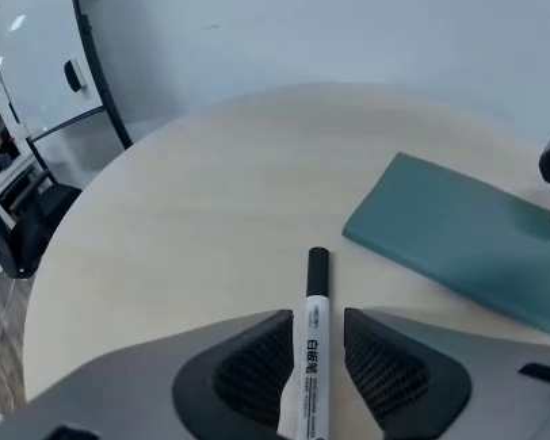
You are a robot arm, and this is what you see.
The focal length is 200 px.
Input: Can you tell if pixel (403,152) is closer to the camera than pixel (187,45)?
Output: Yes
Input: Estimate how far from the lens pixel (298,255) is. (Unit: centimeters) Leave out the unit.
Output: 16.8
Input: Checking: how far is pixel (476,276) from my camera right now, in centimeters? Leave out the unit.
Output: 10.9
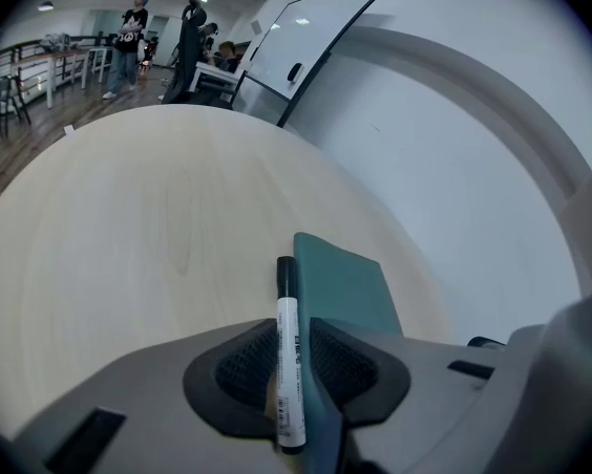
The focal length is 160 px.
Input: Can you tell if pixel (288,327) is closer to the camera than pixel (423,122)?
Output: Yes
Input: Estimate how far from the lens pixel (210,274) is. (Unit: centimeters) Leave out the unit.
Output: 11.0
Input: Checking: how far is pixel (328,215) from my camera right now, in centimeters? Leave out the unit.
Output: 27.0
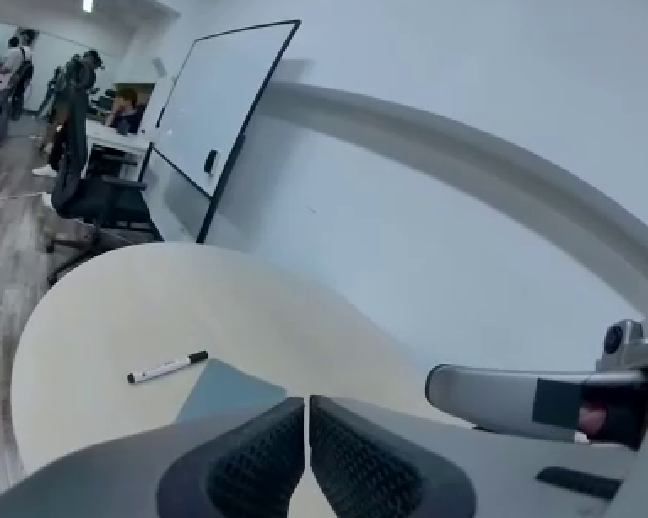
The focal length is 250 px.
Input: Can you tell if pixel (169,149) is closer to the camera than pixel (240,41)?
Output: No
Input: Estimate how far from the lens pixel (301,387) is. (Unit: centimeters) Leave out the unit.
Output: 48.0
Input: Checking: how far is pixel (198,205) from my camera right now, in centimeters? Leave out the unit.
Output: 176.6
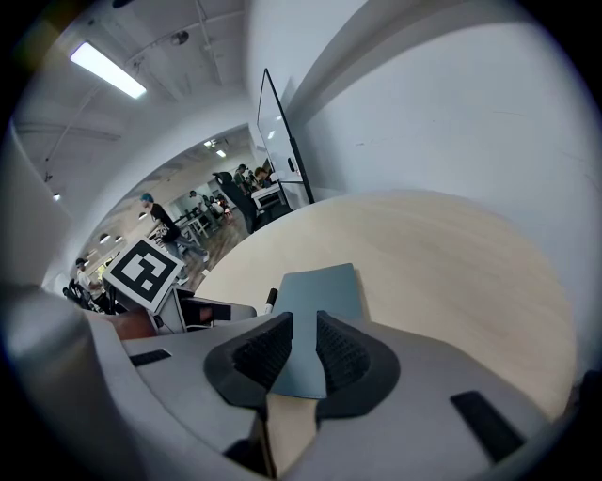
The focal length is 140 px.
Input: Can you tell if pixel (388,222) is closer to the camera than pixel (418,183)?
Output: Yes
Input: Estimate how far from the lens pixel (340,365) is. (Unit: centimeters) Leave out the unit.
Output: 7.0
Input: Checking: how far is pixel (377,210) from my camera right now, in centimeters? Leave out the unit.
Output: 45.6
